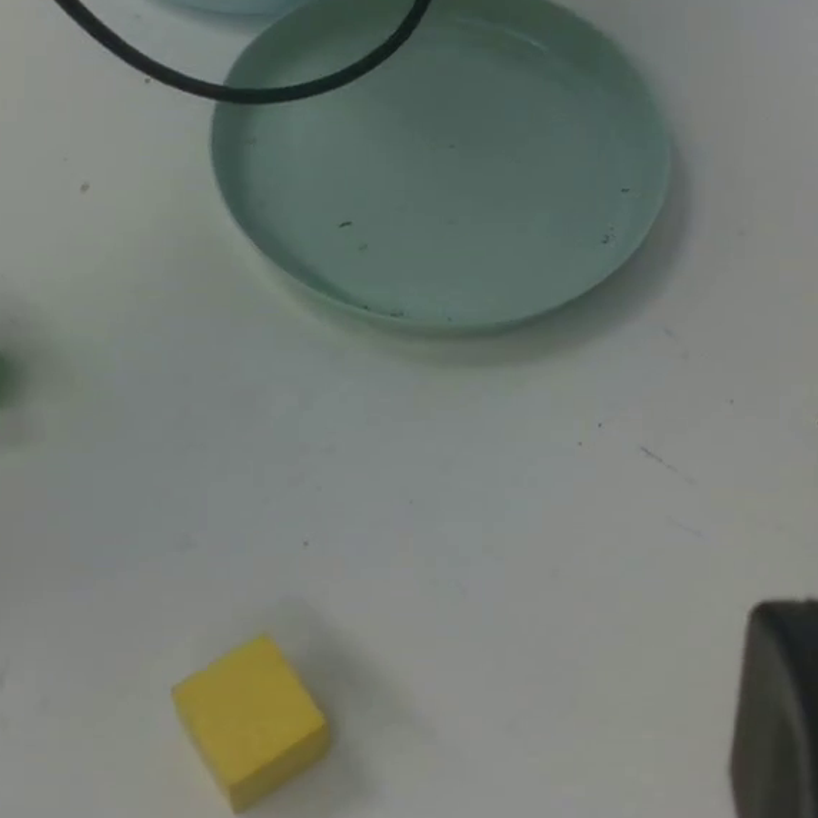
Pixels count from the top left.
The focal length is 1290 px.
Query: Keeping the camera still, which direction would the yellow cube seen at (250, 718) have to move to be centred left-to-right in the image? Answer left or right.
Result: right
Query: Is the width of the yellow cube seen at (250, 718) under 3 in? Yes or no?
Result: yes
